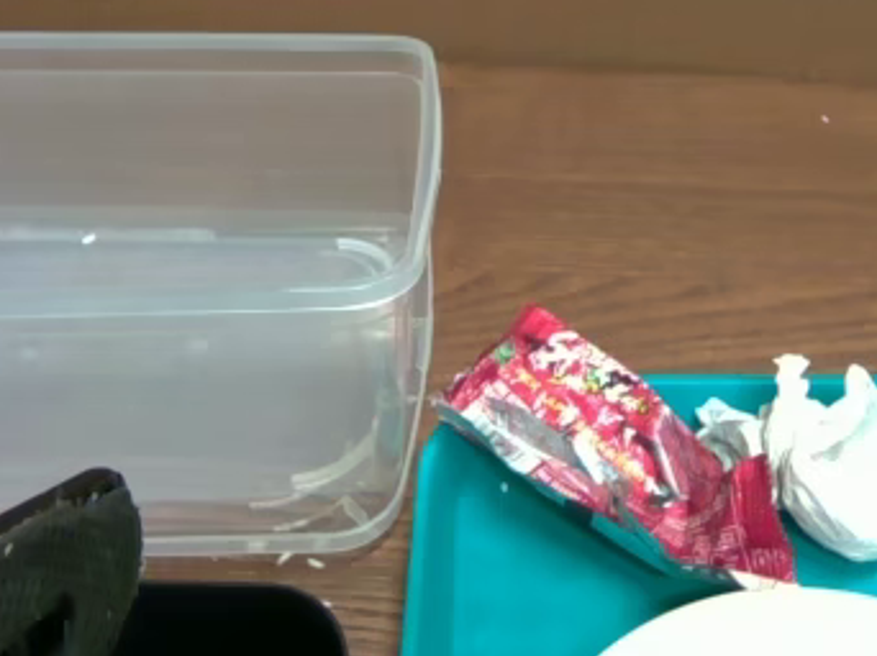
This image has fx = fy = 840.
### If the tissue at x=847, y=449 were exchanged with the red wrapper, would the tissue have to travel rightward in the camera's view?
No

### If a text caption were centered exactly between the tissue and the red wrapper, on which side of the caption would the red wrapper be: right or left?
Left

